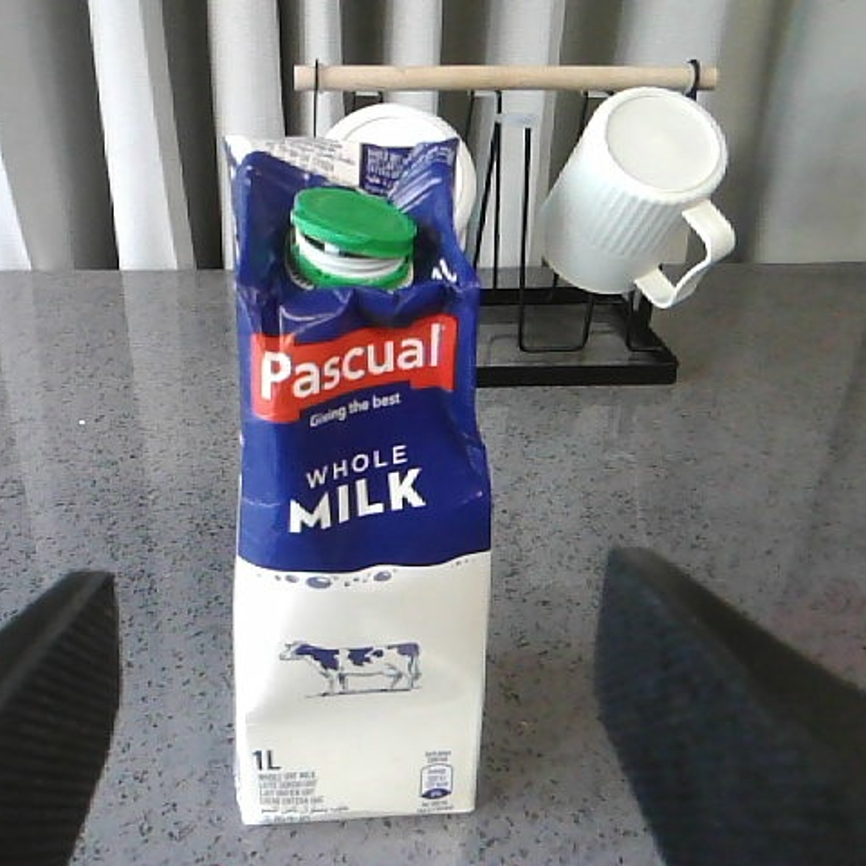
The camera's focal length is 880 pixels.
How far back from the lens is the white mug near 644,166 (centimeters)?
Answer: ~47.0 cm
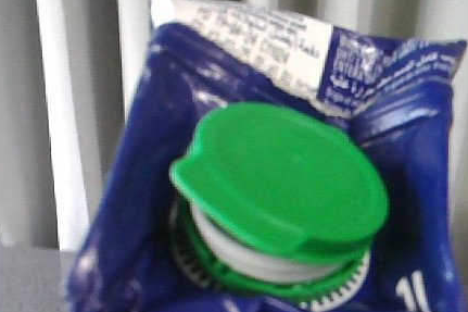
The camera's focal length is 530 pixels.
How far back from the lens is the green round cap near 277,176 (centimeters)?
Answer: ~6.9 cm
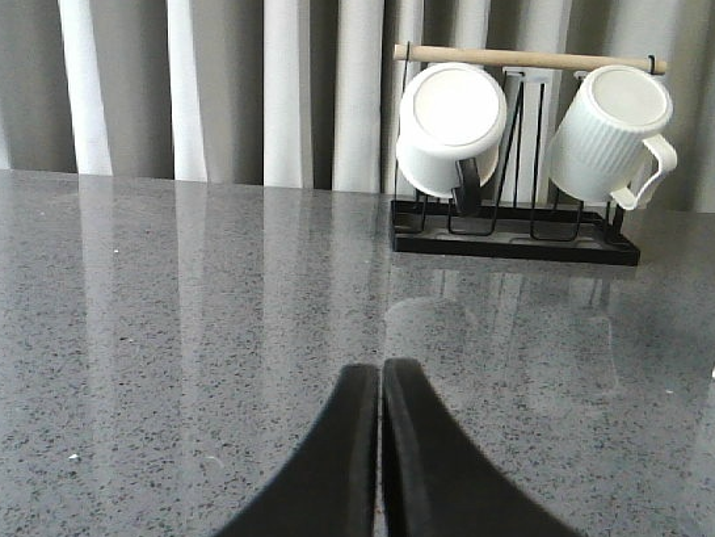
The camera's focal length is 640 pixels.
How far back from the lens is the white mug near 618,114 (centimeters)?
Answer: ~52.6 cm
